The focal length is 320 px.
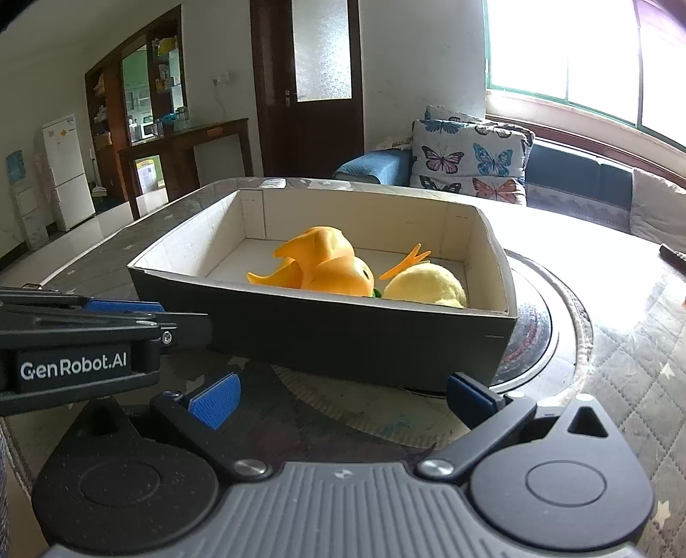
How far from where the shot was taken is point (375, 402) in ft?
0.65

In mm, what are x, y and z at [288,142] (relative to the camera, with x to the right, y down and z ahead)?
(-442, -1248, 2346)

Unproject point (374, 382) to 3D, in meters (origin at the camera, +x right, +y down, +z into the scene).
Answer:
(0.021, 0.057, 0.206)

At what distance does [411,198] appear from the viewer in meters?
0.32

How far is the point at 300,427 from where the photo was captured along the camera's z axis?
184 mm

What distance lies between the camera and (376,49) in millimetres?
1544

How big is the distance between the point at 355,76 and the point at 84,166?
12.913ft

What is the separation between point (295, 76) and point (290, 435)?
2.68 metres

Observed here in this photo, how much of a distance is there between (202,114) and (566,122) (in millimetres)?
2970

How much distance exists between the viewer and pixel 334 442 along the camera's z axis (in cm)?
17.4

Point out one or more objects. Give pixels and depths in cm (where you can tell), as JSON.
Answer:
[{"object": "round glass turntable", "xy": [540, 338]}, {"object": "box", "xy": [343, 338], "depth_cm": 18.8}, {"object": "orange toy", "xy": [325, 266], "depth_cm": 20.3}, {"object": "plush", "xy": [424, 287], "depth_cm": 20.8}]

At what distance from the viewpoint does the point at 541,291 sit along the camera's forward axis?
293 mm

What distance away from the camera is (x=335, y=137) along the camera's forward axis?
2.17 metres

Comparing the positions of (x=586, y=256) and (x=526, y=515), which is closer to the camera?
(x=526, y=515)

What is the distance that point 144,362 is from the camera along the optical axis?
80 mm

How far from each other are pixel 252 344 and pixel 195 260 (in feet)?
0.45

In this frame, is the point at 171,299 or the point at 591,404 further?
the point at 171,299

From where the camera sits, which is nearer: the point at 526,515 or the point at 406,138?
the point at 526,515
